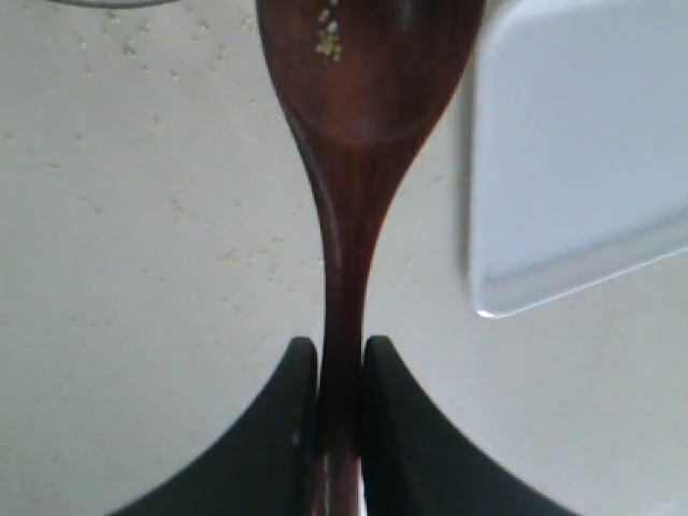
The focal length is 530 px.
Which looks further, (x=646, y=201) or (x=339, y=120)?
(x=646, y=201)

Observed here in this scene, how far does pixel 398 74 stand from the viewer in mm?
99

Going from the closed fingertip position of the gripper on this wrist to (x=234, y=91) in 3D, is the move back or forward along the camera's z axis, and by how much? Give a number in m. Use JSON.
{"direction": "forward", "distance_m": 0.112}

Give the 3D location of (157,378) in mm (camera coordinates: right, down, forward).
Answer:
(-97, 75, 281)

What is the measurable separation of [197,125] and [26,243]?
0.288 ft

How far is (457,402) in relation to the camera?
1.276ft

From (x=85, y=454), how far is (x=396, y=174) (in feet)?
0.88

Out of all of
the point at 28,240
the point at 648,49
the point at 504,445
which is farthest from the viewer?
the point at 504,445

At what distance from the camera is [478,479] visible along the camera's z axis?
0.221ft

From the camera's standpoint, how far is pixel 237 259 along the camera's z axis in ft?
0.88

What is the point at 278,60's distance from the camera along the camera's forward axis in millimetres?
95

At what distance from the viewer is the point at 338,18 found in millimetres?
95

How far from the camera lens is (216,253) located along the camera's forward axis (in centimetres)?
26.3

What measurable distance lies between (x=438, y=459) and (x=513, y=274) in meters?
0.29

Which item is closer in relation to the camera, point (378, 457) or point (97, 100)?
point (378, 457)

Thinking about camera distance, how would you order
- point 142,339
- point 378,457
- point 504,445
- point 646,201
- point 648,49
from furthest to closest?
point 504,445, point 646,201, point 648,49, point 142,339, point 378,457

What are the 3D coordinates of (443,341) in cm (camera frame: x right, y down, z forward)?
(6.8, 7.0, 35.4)

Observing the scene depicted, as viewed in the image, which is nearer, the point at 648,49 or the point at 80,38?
the point at 80,38

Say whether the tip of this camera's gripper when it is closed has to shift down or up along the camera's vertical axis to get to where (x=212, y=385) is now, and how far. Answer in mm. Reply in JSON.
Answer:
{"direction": "down", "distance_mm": 52}

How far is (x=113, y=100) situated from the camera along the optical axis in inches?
8.51

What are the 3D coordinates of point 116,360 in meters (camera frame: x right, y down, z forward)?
(-0.113, 0.063, 0.267)

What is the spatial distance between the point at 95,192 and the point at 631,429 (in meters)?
0.51

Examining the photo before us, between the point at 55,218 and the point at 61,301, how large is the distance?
41 millimetres

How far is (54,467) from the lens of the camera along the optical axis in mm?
280

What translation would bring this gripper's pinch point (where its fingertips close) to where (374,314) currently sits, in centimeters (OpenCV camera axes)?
(2.0, 1.6, 20.0)

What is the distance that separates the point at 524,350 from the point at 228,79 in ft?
0.94

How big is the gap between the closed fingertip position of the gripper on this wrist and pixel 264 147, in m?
0.15
